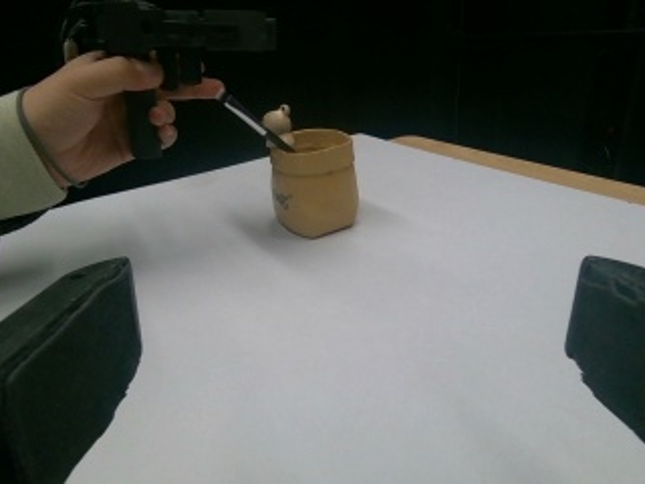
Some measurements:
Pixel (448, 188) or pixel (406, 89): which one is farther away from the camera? Pixel (406, 89) is more distant.
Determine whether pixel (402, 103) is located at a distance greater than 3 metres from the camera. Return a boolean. False
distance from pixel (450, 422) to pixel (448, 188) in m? Estimated: 0.301 metres.
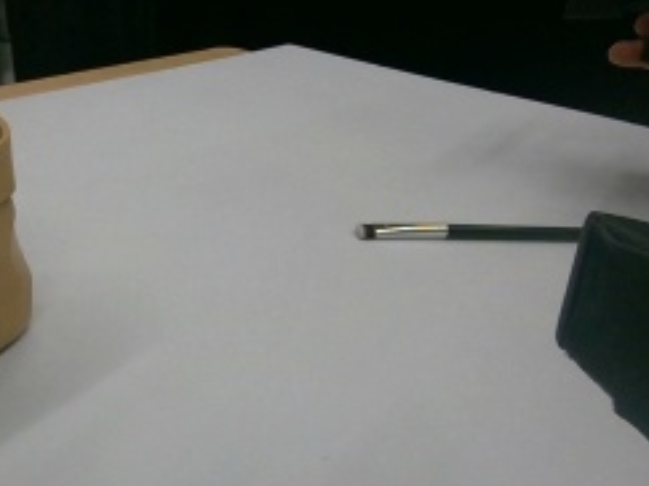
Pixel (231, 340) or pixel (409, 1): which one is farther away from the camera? Pixel (409, 1) is more distant.
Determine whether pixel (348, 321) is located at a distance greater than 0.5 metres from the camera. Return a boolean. False
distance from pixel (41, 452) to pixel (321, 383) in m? Estimated: 0.096 metres.
